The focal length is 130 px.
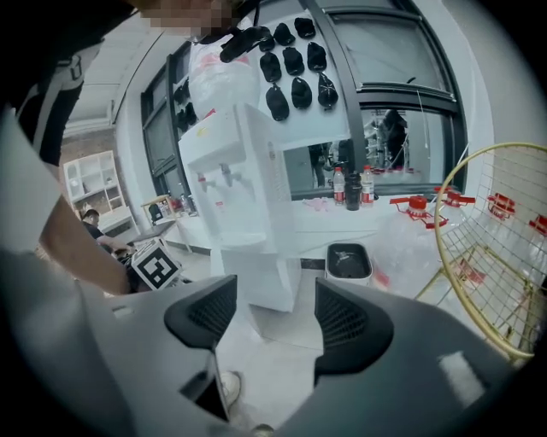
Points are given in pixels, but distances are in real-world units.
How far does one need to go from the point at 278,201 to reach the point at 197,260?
116.9 centimetres

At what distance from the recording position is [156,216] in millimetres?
1530

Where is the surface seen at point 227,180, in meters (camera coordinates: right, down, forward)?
(-0.136, -0.093, 0.343)

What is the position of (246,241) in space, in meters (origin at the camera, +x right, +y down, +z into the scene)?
(-0.097, 0.090, 0.407)

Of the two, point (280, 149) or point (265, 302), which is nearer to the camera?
point (280, 149)

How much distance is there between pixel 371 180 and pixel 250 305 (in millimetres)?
929

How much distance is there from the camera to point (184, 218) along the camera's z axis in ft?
4.155

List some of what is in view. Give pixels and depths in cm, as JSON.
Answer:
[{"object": "whole dispenser", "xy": [243, 162], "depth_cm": 35.2}]

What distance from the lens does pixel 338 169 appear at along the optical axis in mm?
677

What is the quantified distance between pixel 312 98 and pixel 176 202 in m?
2.128

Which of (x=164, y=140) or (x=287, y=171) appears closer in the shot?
(x=287, y=171)

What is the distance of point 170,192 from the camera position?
69.93 inches

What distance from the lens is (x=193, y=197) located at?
43.6 cm

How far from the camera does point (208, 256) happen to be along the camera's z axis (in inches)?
45.99

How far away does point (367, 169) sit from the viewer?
1.863ft

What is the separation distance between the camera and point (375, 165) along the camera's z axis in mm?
801

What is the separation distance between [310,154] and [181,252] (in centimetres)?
173.5

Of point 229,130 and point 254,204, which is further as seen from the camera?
point 254,204
